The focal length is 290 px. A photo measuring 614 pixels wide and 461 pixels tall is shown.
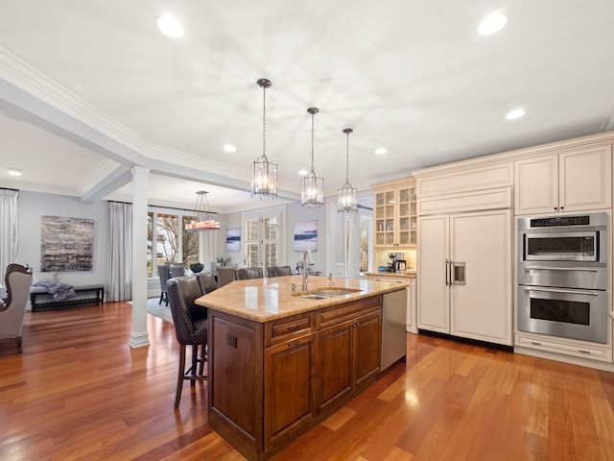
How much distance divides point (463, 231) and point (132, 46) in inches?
161

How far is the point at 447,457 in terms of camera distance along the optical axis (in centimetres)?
184

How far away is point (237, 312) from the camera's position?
1.82 meters

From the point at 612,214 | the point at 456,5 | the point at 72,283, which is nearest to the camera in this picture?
the point at 456,5

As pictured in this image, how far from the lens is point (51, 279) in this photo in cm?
643

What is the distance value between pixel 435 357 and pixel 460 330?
0.77m

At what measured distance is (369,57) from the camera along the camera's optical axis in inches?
82.0

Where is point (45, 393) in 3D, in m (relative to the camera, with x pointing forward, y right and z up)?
(2.60, -2.34, -1.45)

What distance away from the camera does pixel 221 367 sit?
6.67ft

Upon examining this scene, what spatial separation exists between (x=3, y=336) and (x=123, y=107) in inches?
131

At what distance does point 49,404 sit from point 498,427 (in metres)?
3.55

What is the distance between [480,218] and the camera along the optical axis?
3.85 metres

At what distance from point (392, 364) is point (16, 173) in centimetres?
705

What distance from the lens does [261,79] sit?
2.36m

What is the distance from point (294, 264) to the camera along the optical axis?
24.0ft

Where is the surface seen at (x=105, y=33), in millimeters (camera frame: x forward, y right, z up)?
(1863, -1293, 1263)

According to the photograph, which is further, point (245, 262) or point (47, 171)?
point (245, 262)

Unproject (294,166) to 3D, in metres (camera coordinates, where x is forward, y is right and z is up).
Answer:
(4.86, -0.22, 1.07)

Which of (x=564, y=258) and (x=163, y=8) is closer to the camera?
(x=163, y=8)

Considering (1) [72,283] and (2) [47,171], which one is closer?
(2) [47,171]

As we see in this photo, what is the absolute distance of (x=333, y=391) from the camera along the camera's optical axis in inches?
89.7

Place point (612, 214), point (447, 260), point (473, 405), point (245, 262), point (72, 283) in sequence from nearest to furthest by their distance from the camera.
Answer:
point (473, 405) → point (612, 214) → point (447, 260) → point (72, 283) → point (245, 262)

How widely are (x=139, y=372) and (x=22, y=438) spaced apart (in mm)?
1102
